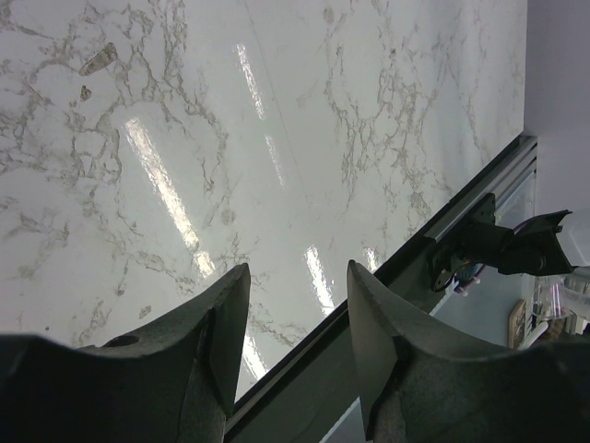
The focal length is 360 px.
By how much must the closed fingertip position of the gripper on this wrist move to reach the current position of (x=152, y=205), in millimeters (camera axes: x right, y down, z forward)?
(-100, -31, 99)

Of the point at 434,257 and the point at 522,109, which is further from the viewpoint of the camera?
the point at 522,109

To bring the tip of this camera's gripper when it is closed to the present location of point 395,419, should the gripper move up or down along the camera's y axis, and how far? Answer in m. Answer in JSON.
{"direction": "down", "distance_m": 0.022}

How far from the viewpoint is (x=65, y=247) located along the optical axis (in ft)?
0.719

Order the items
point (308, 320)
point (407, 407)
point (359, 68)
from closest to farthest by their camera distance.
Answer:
point (407, 407) < point (359, 68) < point (308, 320)

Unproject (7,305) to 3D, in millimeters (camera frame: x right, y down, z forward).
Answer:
(-169, 47, 206)

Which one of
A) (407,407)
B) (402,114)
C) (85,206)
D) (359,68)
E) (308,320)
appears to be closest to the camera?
(407,407)

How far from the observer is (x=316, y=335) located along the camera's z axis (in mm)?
397

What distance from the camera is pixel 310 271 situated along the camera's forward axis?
1.204 ft

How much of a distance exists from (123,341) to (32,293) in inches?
7.55

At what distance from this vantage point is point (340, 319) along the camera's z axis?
42.0cm

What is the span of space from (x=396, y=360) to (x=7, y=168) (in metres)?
0.222

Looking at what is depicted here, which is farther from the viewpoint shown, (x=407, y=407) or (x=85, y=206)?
(x=85, y=206)

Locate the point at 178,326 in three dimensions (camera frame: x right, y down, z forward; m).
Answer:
(-0.027, 0.023, 0.081)

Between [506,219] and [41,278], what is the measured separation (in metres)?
0.728

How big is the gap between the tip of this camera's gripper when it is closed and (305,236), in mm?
202

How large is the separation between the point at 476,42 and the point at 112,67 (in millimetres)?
464

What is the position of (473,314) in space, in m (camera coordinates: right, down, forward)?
(0.326, 0.171, 0.675)

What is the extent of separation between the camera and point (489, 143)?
575 millimetres

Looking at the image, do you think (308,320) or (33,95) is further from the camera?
(308,320)

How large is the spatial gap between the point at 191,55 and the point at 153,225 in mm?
119

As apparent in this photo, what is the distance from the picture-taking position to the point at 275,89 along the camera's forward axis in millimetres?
292

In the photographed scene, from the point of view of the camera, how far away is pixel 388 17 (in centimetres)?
36.0

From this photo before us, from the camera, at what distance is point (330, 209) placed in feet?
1.200

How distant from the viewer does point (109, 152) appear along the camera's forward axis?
0.223m

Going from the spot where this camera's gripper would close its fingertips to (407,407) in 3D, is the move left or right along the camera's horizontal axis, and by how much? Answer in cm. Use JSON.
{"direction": "right", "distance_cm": 2.1}

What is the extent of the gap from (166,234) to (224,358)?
180 mm
